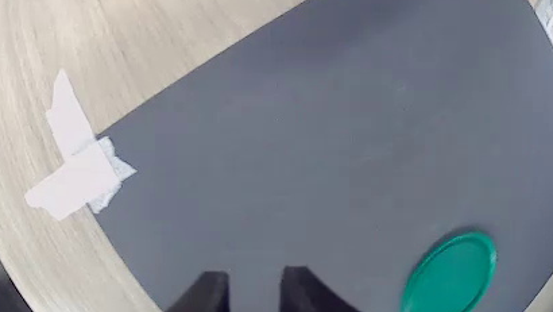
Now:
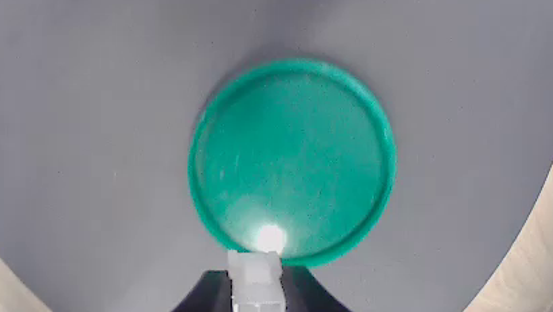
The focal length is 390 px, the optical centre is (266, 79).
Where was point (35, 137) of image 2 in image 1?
[307, 253]
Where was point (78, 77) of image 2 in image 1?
[363, 221]
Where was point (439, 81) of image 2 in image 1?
[521, 242]
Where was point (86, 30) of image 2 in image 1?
[378, 190]
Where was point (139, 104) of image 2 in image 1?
[399, 245]
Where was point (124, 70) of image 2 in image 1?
[397, 223]
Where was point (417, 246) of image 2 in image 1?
out of view
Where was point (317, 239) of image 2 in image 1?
out of view
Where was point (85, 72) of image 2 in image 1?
[370, 219]
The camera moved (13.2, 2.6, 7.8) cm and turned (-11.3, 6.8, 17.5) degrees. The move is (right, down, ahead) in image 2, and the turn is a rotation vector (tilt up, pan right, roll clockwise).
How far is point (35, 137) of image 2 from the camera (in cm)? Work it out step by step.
Match in image 1: (307, 253)
Lens distortion: too large to triangulate
Depth: about 14.5 cm
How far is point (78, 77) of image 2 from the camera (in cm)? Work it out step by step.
Match in image 1: (363, 221)
Lens distortion: too large to triangulate
Depth: about 15.0 cm
